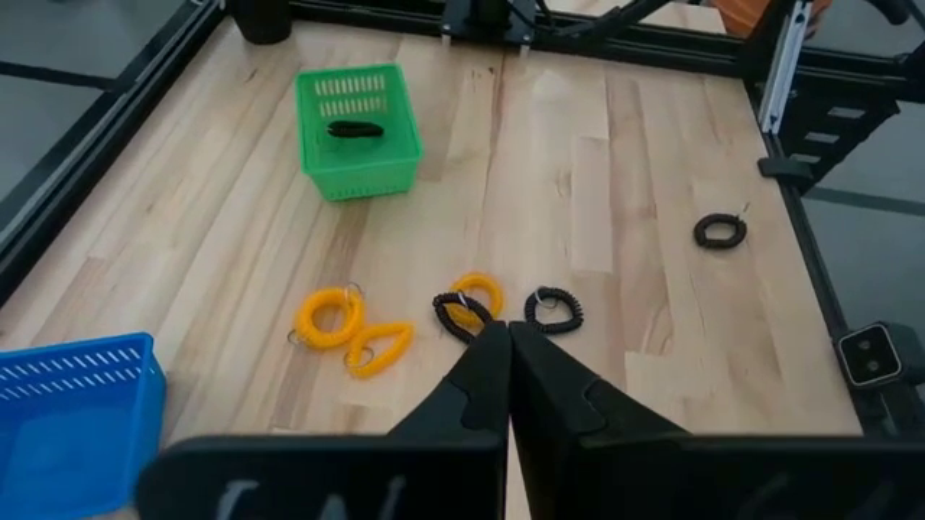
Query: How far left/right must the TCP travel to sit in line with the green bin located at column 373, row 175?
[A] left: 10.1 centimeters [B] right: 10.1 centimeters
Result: A
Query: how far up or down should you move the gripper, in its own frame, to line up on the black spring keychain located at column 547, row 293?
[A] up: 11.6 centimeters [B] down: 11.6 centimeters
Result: B
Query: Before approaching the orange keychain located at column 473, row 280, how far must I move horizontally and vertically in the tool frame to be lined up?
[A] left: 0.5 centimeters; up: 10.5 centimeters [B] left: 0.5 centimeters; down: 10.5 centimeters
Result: B
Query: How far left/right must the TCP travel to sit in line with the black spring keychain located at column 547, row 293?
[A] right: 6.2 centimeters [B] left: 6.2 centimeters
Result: A
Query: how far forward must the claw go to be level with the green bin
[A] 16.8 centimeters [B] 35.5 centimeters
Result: B
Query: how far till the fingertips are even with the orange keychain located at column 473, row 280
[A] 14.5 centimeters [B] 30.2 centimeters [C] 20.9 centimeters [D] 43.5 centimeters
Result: B
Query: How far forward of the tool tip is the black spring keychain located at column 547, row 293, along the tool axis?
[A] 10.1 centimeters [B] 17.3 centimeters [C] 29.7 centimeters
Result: C
